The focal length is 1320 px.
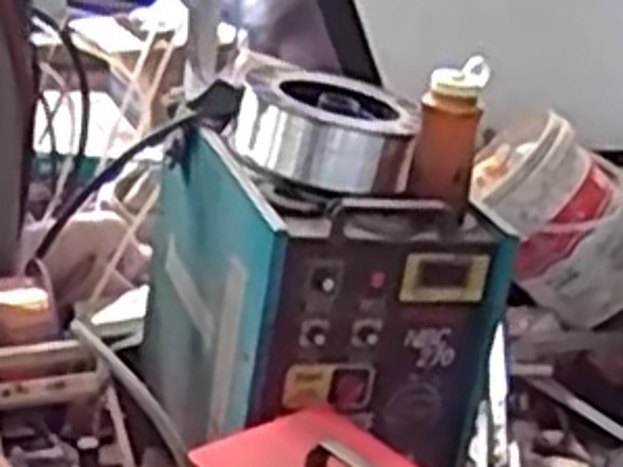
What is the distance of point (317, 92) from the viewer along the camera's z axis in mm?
1987

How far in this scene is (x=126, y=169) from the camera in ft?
9.240

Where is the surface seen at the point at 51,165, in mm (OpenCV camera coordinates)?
(-538, -140, 2711)

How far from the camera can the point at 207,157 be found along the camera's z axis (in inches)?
79.84

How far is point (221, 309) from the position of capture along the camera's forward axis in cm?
196.6

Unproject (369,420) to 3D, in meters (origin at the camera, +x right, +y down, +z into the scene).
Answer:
(0.083, 0.266, 1.871)

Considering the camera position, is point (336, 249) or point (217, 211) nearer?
point (336, 249)

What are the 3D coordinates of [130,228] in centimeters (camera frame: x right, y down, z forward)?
(-35.4, -1.0, 256.2)

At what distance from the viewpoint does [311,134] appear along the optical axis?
1.865 m

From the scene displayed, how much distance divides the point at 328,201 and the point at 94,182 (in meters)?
1.072

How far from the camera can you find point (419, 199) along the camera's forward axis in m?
1.853

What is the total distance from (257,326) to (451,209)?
317 millimetres

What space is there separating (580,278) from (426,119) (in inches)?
31.77

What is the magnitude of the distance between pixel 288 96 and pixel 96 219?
0.811 metres

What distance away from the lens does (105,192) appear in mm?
2729

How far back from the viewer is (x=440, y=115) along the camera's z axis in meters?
1.850

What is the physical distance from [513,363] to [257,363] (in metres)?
0.971

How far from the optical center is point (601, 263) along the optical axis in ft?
8.370

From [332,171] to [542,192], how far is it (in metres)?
0.829
